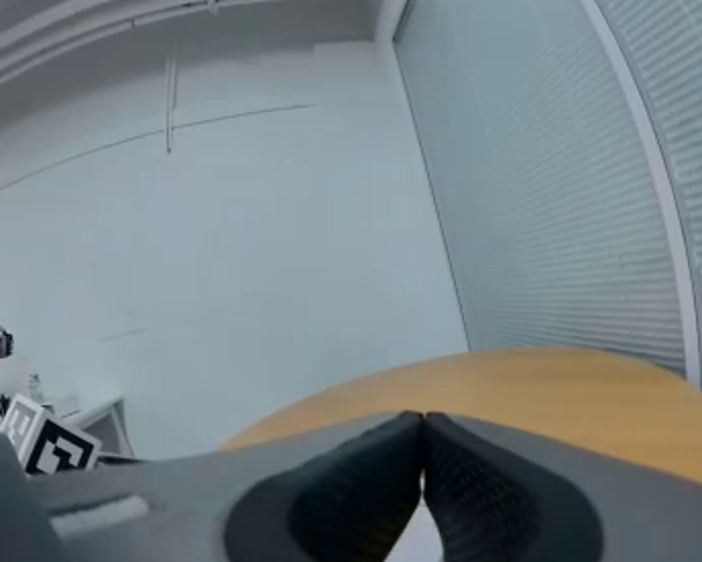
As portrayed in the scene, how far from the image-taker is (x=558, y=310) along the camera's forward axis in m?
0.783

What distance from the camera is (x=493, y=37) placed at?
757 millimetres

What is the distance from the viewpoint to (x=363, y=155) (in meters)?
1.745

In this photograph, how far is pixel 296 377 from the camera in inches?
63.39

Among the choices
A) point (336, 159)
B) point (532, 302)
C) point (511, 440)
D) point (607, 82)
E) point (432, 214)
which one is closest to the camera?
point (511, 440)

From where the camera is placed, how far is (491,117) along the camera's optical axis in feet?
2.929

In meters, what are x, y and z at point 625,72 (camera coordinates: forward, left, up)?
(0.378, -0.532, 0.428)

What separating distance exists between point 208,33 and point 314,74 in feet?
2.864

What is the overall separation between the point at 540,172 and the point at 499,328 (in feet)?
2.170

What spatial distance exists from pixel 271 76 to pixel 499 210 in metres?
1.703

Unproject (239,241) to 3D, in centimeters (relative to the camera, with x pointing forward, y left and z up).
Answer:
(165.7, 60.4, 20.6)

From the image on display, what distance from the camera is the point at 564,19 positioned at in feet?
1.584

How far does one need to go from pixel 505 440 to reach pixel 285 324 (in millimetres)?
1603

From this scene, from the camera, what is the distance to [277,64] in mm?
1789

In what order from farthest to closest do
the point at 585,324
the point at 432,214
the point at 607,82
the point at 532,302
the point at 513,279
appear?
the point at 432,214, the point at 513,279, the point at 532,302, the point at 585,324, the point at 607,82

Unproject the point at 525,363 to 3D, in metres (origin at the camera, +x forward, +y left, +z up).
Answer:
(0.693, -0.439, -0.222)

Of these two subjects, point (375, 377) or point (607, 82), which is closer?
point (607, 82)

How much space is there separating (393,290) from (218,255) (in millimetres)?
956

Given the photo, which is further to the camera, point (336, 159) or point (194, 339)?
point (336, 159)

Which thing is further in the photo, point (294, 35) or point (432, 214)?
point (294, 35)

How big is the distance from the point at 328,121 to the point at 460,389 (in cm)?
169.5

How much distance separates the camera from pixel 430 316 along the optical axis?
5.353ft

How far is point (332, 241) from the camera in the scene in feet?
5.510
